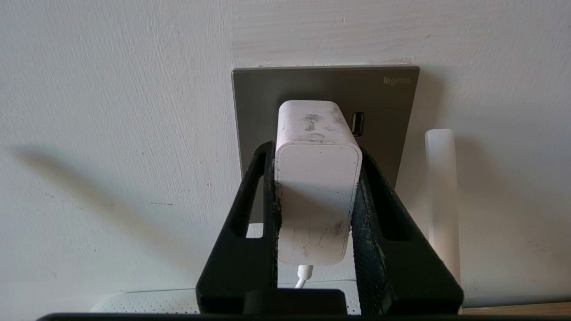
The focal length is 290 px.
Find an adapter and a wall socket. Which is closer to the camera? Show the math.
Adapter: at (317, 179), depth: about 10.4 cm
Wall socket: at (384, 116), depth: about 14.3 cm
Depths: 10.4 < 14.3
Closer to the camera: adapter
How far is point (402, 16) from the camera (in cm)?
12.7
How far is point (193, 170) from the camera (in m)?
0.16
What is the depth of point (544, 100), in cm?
14.8
